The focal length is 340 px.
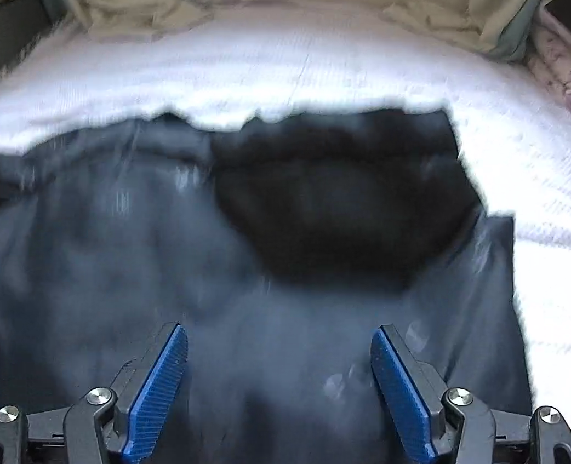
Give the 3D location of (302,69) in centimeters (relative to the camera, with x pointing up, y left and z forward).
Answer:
(23.6, -2.6, 44.9)

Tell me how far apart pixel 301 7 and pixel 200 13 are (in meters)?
0.25

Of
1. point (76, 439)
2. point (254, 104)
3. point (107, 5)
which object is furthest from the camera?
point (107, 5)

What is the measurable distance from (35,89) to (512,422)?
0.81 m

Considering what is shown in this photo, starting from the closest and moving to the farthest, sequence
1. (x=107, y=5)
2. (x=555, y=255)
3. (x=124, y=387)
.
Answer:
1. (x=124, y=387)
2. (x=555, y=255)
3. (x=107, y=5)

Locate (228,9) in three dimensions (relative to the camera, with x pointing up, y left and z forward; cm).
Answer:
(56.8, 13.9, 71.2)

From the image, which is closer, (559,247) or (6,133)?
(559,247)

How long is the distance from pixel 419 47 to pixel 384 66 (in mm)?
158

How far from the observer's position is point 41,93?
0.49 metres

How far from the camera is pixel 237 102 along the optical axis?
0.39m

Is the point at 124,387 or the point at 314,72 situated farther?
the point at 314,72

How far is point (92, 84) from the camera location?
18.88 inches

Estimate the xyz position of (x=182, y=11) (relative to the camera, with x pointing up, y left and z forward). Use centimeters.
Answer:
(52.4, 23.9, 64.7)

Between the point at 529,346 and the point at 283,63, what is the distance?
0.47 metres

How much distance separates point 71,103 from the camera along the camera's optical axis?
0.44 metres

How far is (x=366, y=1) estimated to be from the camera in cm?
70.7

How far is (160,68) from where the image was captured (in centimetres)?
48.6

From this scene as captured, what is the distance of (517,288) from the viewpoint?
0.699 ft

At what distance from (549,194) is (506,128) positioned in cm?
11.9

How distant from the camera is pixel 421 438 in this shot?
0.07 meters

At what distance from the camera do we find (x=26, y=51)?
0.69 meters

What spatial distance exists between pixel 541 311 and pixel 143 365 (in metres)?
0.26

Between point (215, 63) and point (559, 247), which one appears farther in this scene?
point (215, 63)
